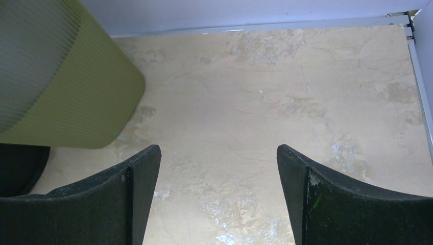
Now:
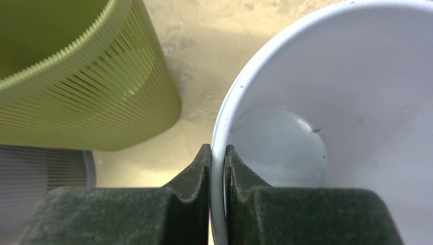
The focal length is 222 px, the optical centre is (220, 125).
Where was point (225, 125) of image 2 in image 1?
moved
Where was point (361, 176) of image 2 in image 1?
out of view
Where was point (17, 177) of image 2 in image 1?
out of view
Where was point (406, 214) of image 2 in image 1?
out of view
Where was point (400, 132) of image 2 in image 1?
out of view
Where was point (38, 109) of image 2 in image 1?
out of view
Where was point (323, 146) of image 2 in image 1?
out of view
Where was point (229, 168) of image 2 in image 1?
on the gripper
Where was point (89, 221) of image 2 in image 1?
on the gripper
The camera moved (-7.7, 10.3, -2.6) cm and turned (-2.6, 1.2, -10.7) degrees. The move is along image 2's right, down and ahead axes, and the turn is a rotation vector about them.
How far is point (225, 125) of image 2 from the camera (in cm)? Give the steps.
Match in image 1: it moved, so can't triangulate
Depth ≈ 12.4 cm
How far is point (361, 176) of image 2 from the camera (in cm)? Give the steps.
Match in image 1: out of view, so can't triangulate
Depth ≈ 21.2 cm
